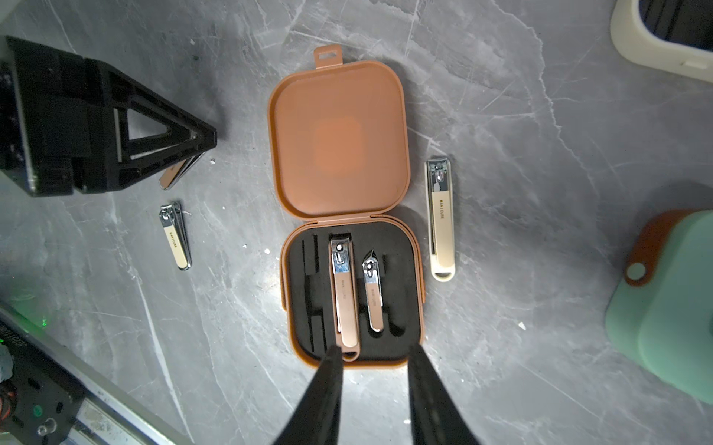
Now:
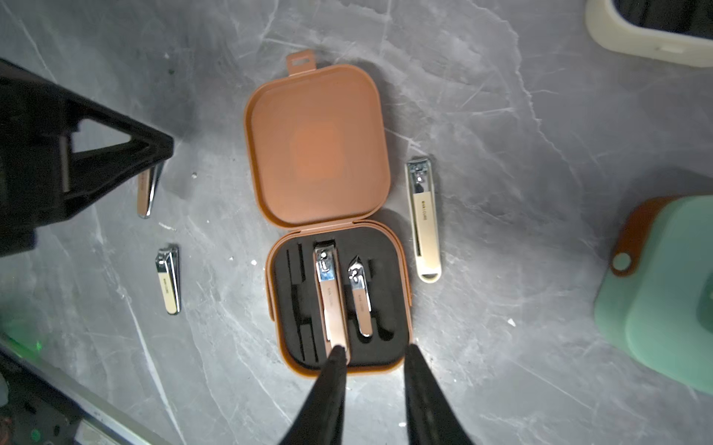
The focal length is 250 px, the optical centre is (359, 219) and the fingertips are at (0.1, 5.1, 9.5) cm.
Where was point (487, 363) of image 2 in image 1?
[495, 364]
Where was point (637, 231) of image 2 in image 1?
[653, 242]
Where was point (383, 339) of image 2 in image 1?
[394, 335]
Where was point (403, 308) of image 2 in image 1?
[416, 305]
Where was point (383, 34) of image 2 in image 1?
[409, 33]
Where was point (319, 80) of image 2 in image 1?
[344, 75]
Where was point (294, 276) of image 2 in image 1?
[308, 266]
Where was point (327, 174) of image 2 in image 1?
[347, 167]
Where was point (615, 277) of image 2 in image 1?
[629, 286]
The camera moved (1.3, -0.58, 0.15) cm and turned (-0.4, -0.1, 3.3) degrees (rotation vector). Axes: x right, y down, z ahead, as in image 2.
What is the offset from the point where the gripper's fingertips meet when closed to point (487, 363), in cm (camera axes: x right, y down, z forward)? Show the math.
Match in image 1: (495, 364)
Lens distortion: small
Without the rotation = (495, 364) rotated by (0.4, 0.1, -3.3) degrees = (503, 354)
Disparity in x = 503 - 487 = 16 px
Pixels from centre = 503 - 359 = 144 px
Depth = (focal length * move right - pixels from centre * move ahead) / disparity = (250 * 1.3 - 144 * 0.15) / 16 = (325 - 21.6) / 16 = 303.4 / 16 = 19.0 cm
Right of the camera ~ 9.7 cm
Down from the camera ~ 10.2 cm
Offset = (right, down, depth) - fingertips = (9.7, 10.2, 19.0) - (0.1, 5.1, 9.5) = (9.6, 5.1, 9.5) cm
Between the fingers? no
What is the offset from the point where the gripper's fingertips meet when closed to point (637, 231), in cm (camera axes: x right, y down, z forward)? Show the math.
Match in image 1: (653, 242)
Lens distortion: small
Without the rotation = (653, 242) rotated by (0.4, 0.1, -3.3) degrees = (655, 223)
Disparity in x = 655 - 637 = 18 px
Pixels from centre = 655 - 359 = 296 px
Depth = (focal length * move right - pixels from centre * move ahead) / disparity = (250 * 1.3 - 296 * 0.15) / 18 = (325 - 44.4) / 18 = 280.6 / 18 = 15.6 cm
Right of the camera = (x - centre x) * depth / focal length = (637 - 359) * 15.6 / 250 = 17.3 cm
Down from the camera = (y - centre y) * depth / focal length = (231 - 219) * 15.6 / 250 = 0.7 cm
Offset = (right, down, depth) - fingertips = (17.3, 0.7, 15.6) - (0.1, 5.1, 9.5) = (17.2, -4.4, 6.1) cm
Between the fingers? no
